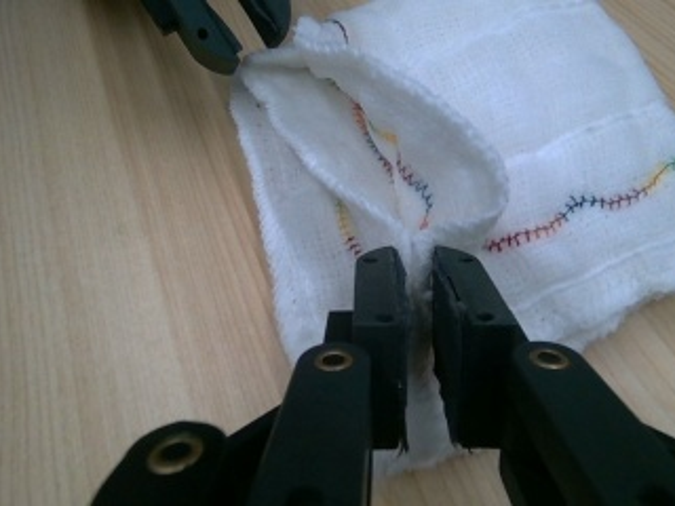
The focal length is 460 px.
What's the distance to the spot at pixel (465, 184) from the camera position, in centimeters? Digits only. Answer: 10.5
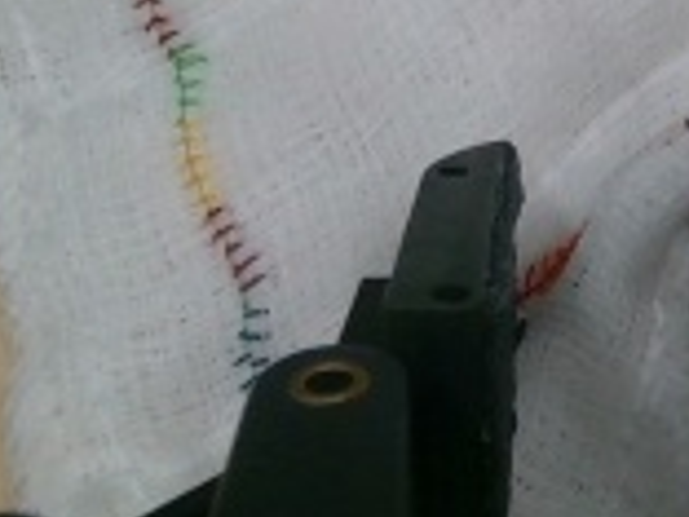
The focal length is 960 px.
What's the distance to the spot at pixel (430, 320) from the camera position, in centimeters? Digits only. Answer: 6.9
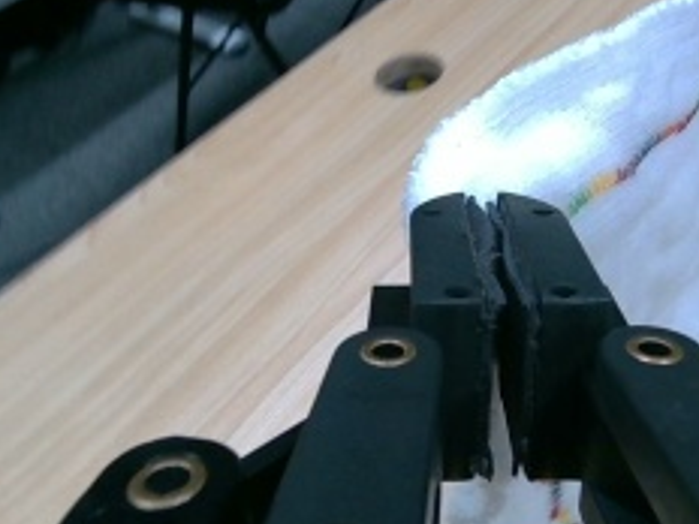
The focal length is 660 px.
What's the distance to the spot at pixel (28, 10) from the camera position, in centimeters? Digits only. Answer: 203.0
